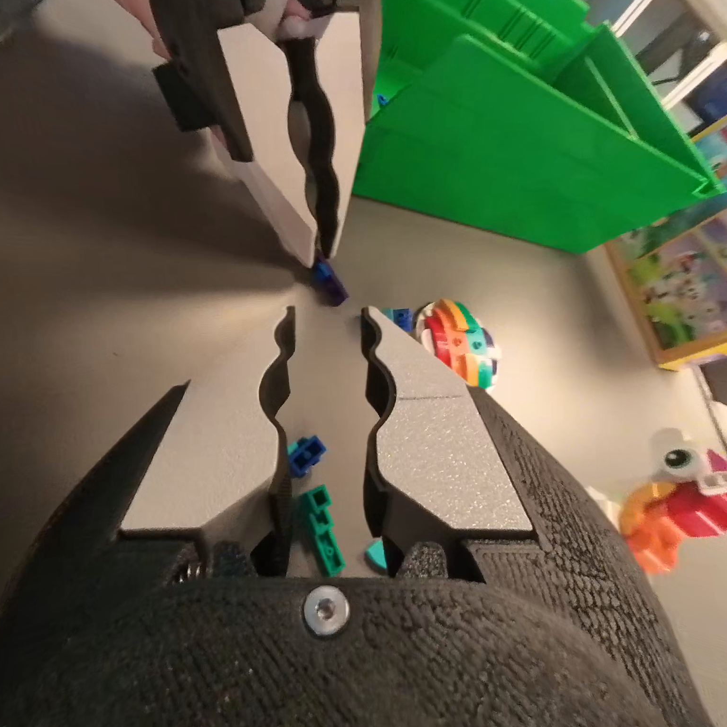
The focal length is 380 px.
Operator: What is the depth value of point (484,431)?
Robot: 8.6 cm
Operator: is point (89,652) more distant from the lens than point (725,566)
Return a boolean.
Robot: false
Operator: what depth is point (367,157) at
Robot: 21.1 cm
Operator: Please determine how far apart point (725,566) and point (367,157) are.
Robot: 37.2 cm
